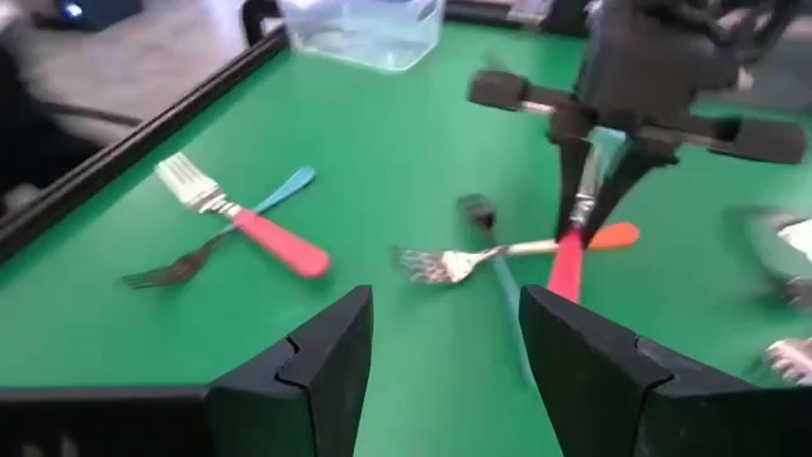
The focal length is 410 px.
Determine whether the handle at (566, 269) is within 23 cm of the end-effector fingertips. Yes
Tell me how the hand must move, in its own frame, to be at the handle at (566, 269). Right 8.5 cm, down 5.2 cm and forward 13.3 cm
